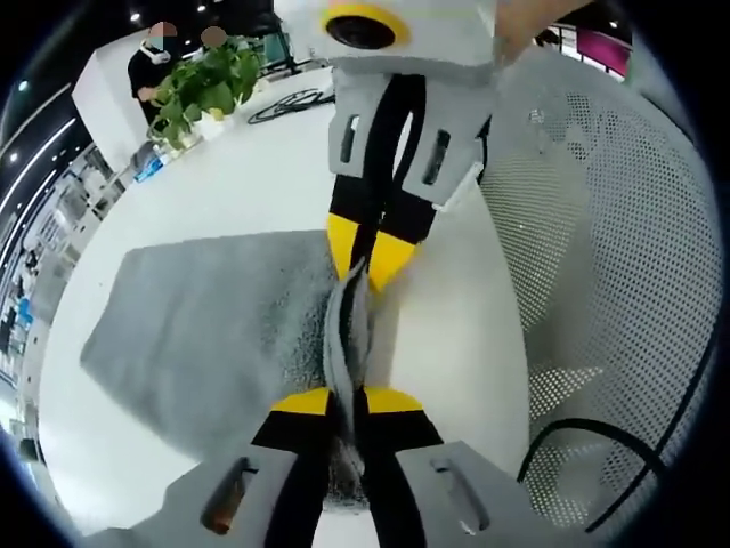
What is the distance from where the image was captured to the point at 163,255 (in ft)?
0.683

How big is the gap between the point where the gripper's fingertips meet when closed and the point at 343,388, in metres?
0.018

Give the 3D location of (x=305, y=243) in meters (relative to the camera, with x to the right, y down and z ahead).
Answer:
(-0.039, -0.026, 0.176)

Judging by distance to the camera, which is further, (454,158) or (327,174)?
(327,174)

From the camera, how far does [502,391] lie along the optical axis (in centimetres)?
10.7

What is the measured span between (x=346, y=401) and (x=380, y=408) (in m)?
0.025

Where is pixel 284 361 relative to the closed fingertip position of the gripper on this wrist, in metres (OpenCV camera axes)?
(-0.039, -0.003, 0.003)

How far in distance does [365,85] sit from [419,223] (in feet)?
0.258

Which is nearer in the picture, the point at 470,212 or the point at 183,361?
the point at 183,361

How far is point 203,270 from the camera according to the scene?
0.597 feet

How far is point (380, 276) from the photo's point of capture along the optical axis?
132mm

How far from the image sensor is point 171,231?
0.264m

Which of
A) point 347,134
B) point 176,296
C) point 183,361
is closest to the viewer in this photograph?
point 347,134

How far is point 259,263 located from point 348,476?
0.504 ft

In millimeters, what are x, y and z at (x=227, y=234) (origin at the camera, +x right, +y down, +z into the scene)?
(-135, -45, 224)

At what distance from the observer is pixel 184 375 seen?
130 mm

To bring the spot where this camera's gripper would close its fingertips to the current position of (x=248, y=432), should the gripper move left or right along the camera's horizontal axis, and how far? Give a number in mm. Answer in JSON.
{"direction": "left", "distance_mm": 59}

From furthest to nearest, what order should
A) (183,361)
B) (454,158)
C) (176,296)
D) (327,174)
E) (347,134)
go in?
1. (327,174)
2. (176,296)
3. (183,361)
4. (347,134)
5. (454,158)

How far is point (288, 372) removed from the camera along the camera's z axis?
4.86 inches

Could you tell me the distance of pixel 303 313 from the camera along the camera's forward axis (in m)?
0.143

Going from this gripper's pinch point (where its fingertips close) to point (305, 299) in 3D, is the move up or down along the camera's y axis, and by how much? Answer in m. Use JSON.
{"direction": "up", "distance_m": 0.037}

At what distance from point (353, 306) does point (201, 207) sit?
0.929 feet

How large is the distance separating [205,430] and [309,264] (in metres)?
0.135

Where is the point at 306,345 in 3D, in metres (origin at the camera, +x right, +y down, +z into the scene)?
(-0.029, 0.038, 0.131)

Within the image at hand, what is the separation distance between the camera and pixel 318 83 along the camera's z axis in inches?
26.50

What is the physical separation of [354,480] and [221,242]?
210 millimetres

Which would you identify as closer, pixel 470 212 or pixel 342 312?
pixel 342 312
